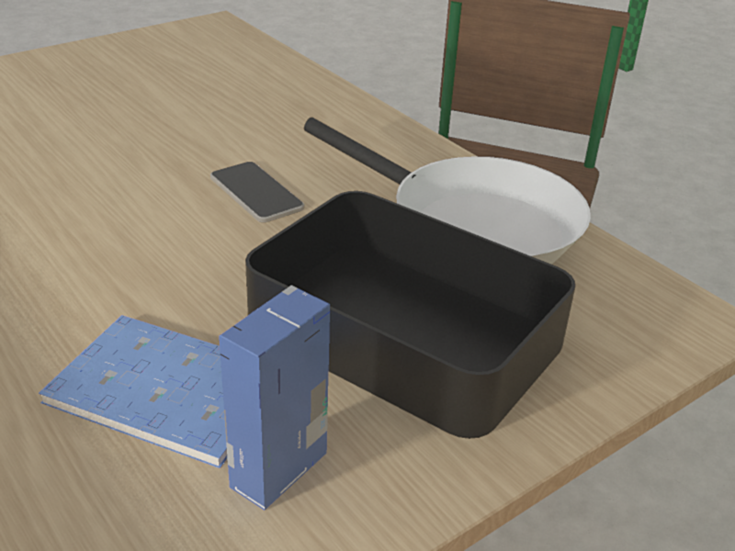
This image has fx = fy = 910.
Given the bin at x=422, y=306 and the box at x=276, y=394, the farther one from the lens is the bin.
Given the book at x=148, y=388 and the pan at x=482, y=196, the farther one from the lens is the pan.
Given the point at x=349, y=273 and the point at x=240, y=365, the farther one from the lens is the point at x=349, y=273.
Given the point at x=424, y=272 and the point at x=562, y=41, the farther one from the lens is the point at x=562, y=41.
Given the point at x=158, y=308 and the point at x=199, y=424, the farther one from the lens is the point at x=158, y=308.
Relative to the camera, the point at x=316, y=499 sits at a depth of 31.2 in.
Straight-line distance, the bin at x=422, y=306 to the book at x=148, y=388: 12.5 in.
